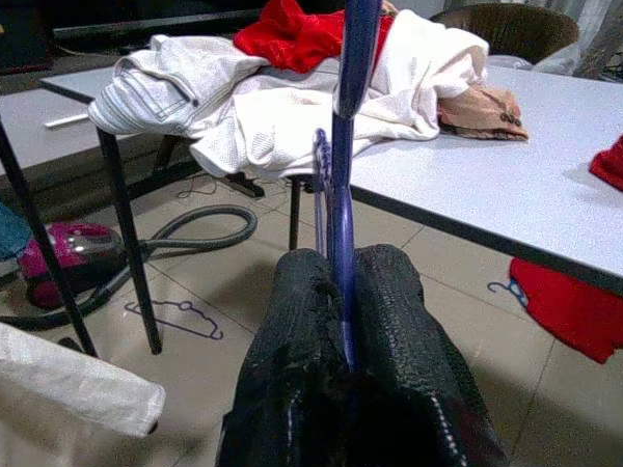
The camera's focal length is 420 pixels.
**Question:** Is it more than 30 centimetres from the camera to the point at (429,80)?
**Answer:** Yes

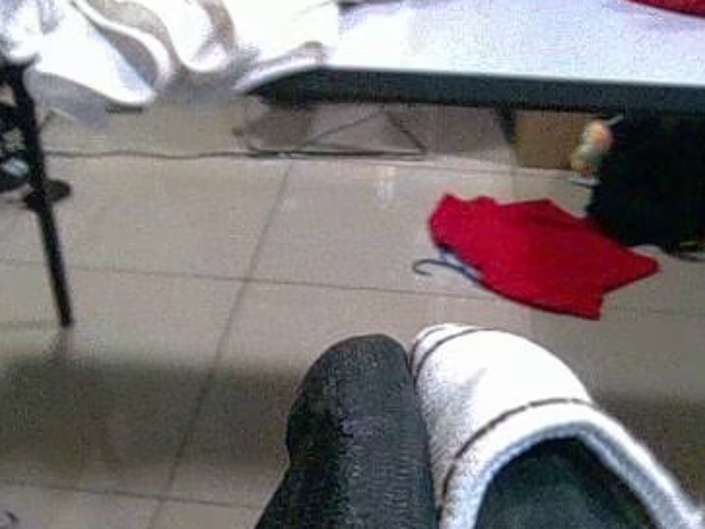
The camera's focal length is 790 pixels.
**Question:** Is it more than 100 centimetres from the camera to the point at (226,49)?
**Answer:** No

